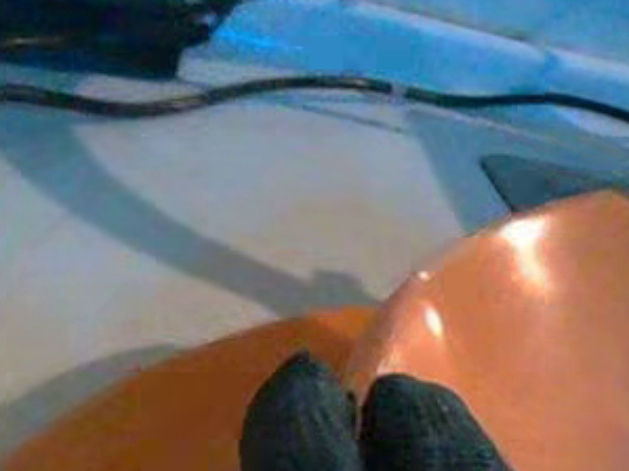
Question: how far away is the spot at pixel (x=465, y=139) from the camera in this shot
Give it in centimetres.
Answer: 42.9 cm

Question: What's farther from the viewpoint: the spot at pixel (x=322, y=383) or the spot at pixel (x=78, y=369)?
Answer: the spot at pixel (x=78, y=369)

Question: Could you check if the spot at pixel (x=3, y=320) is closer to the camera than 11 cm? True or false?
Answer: false

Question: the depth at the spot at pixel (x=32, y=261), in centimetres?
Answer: 25.0 cm

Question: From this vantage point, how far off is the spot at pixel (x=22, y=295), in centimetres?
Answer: 23.5 cm

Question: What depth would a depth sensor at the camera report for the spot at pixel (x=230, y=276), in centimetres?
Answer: 27.3 cm

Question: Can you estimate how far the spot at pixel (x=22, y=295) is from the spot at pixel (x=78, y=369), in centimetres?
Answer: 3.4 cm

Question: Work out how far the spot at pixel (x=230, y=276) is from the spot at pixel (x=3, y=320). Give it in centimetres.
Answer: 7.6 cm

